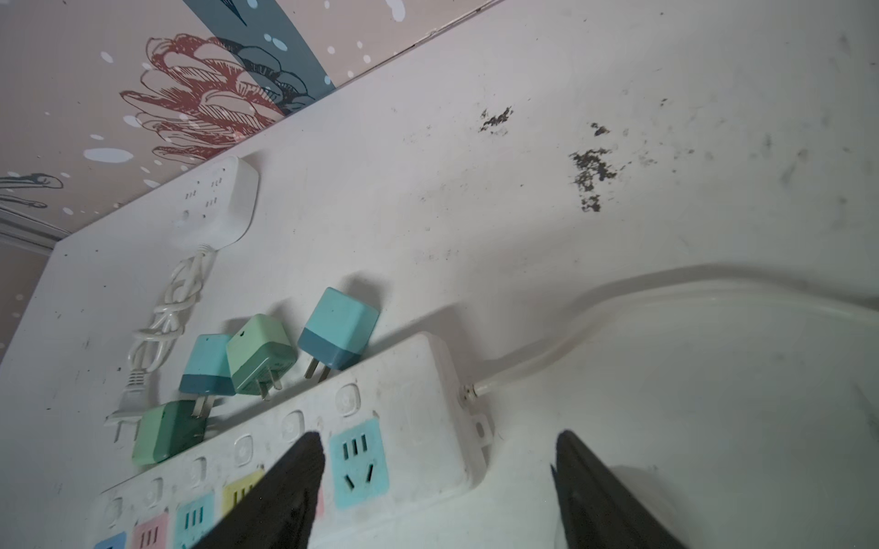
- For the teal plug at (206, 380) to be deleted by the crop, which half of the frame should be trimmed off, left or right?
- left
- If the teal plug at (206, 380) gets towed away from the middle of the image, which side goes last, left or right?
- right
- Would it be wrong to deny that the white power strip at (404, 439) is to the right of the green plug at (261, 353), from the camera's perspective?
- yes
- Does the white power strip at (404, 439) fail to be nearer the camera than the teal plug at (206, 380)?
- no
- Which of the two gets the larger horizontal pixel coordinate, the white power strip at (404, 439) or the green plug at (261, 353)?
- the white power strip
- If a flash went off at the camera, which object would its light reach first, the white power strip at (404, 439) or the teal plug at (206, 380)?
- the white power strip
